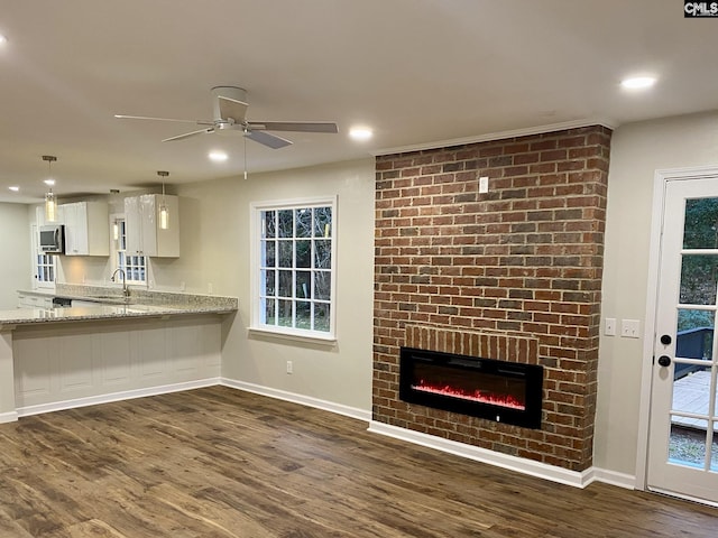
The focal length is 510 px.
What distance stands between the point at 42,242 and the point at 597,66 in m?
8.63

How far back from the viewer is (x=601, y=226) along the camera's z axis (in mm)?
3398

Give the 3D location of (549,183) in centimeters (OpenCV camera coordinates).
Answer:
(129, -58, 348)

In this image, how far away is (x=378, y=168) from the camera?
4.42 m

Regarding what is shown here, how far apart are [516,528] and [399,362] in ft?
5.51

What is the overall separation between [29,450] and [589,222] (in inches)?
172

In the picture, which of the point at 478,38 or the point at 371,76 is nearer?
the point at 478,38

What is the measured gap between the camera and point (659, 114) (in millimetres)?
3168

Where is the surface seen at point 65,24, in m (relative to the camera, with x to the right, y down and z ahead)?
(-1.13, -0.94, 1.96)

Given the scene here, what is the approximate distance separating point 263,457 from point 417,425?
1.26 meters

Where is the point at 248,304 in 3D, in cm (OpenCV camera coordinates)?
(-125, 40, 579)

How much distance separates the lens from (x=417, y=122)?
341 cm

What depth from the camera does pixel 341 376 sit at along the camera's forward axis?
16.2ft

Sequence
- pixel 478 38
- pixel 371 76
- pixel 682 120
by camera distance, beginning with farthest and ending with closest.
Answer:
pixel 682 120, pixel 371 76, pixel 478 38

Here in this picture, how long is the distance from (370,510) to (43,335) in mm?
3575

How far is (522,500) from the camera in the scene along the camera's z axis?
3186 mm

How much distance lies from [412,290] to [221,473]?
1980mm

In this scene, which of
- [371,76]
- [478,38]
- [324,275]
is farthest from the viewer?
[324,275]

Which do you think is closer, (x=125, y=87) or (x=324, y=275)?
(x=125, y=87)

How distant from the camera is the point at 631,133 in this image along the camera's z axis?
3.36 m

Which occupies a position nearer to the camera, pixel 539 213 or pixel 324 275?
pixel 539 213

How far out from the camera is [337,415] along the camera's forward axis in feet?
16.1

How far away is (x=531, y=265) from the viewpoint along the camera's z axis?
3.57 meters
